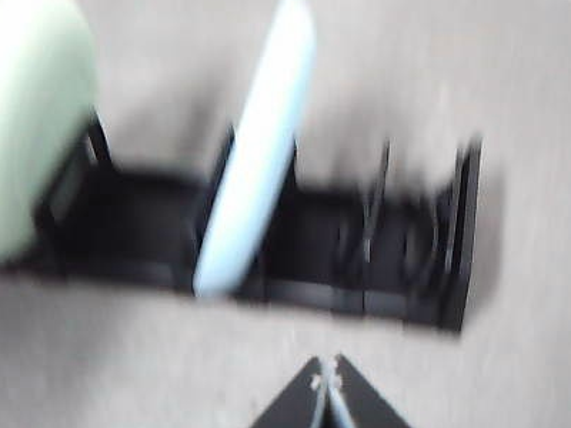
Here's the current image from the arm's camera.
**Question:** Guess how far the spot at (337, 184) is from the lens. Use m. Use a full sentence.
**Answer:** From the viewpoint of this photo, the spot at (337, 184) is 0.516 m away.

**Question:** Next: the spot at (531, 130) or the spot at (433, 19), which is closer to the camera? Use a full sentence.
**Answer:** Between the spot at (433, 19) and the spot at (531, 130), the nearer to the camera turns out to be the spot at (531, 130).

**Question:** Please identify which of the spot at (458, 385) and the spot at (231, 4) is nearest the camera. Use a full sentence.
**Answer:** Of the spot at (458, 385) and the spot at (231, 4), the lower depth value goes to the spot at (458, 385).

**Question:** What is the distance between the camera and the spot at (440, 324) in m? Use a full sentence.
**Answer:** The spot at (440, 324) has a depth from the camera of 0.438 m.

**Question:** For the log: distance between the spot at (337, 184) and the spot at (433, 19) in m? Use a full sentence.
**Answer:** Between the spot at (337, 184) and the spot at (433, 19), the distance is 0.262 m.

